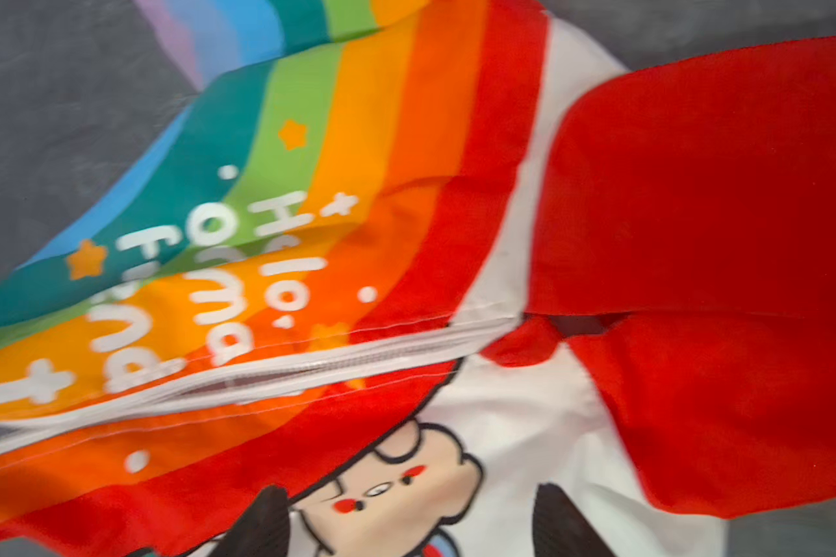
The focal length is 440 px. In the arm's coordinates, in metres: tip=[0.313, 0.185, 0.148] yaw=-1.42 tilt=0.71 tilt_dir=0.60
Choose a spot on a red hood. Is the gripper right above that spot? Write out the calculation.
Red hood: pixel (791, 187)
Where the gripper would land: (496, 412)
Offset right in the picture: about 0.124 m
Offset up in the picture: about 0.089 m
Picture right, in the arm's axes = (cos(yaw), sin(yaw)) = (cos(-1.42), sin(-1.42)) = (0.150, -0.989)
Picture up, in the arm's axes = (-sin(yaw), cos(yaw)) = (0.989, 0.150)
Move = offset right * picture right + offset up * picture up = 0.124 * (0.150, -0.989) + 0.089 * (0.989, 0.150) = (0.107, -0.109) m
Goal = tip + move = (0.313, 0.185) + (0.107, -0.109) = (0.420, 0.076) m
Distance to move = sqrt(0.107^2 + (-0.109)^2) = 0.153 m
Lined up (within 0.02 m)? 0.153 >= 0.02, so no
